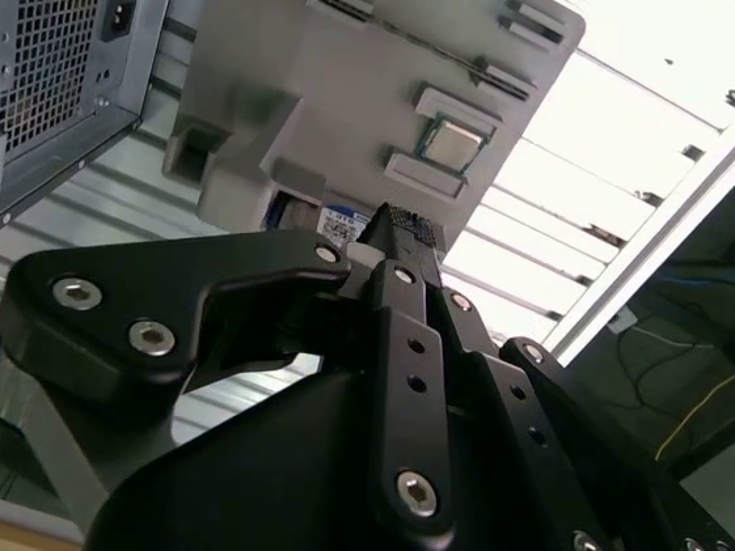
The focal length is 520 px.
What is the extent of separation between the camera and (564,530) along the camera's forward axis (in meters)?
0.07

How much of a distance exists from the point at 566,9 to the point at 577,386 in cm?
27.3

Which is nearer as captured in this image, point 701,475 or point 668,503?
point 668,503

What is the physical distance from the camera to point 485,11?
306 millimetres

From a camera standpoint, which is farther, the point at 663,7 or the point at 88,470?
the point at 663,7

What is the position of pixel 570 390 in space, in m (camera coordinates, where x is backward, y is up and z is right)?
(-0.114, -0.025, 0.044)

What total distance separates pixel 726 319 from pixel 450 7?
1469mm

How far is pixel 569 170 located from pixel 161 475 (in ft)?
1.19

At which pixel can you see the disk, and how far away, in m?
(342, 224), 0.339 m

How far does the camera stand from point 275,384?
490mm

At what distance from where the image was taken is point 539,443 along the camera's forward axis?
8.9 cm

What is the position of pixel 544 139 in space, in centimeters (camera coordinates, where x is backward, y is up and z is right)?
(-35.6, 9.4, 12.2)

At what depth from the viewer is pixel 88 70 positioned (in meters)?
0.28

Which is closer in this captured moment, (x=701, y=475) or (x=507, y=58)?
(x=507, y=58)

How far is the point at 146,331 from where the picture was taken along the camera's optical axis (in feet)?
0.24

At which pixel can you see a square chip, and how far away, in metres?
[452, 145], 0.343 metres

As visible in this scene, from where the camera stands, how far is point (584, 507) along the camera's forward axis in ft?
0.25

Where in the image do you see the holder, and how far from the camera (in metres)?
[342,73], 0.329 metres

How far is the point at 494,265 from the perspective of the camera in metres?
0.41

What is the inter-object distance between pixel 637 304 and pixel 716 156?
3.763 ft
